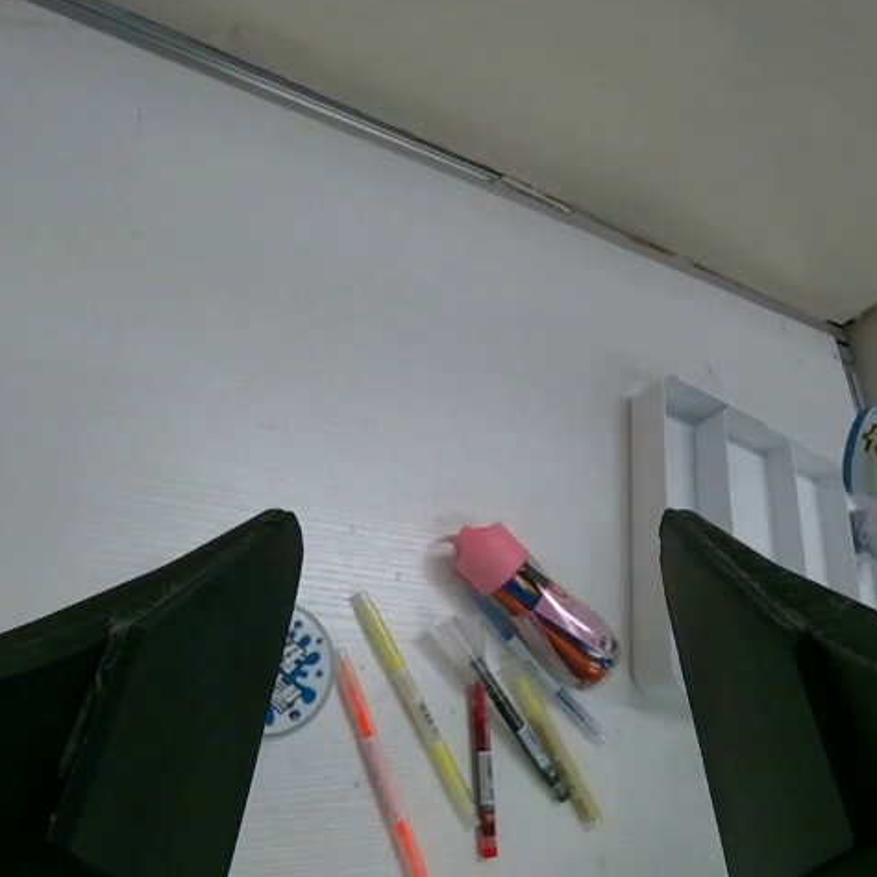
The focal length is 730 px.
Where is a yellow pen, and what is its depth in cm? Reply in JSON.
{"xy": [372, 622], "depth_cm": 43.3}
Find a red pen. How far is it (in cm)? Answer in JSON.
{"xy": [483, 755], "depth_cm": 43.6}
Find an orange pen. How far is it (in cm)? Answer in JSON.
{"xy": [346, 674], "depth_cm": 41.3}
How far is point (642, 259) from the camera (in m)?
0.747
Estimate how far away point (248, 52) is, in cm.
55.2
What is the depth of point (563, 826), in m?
0.456
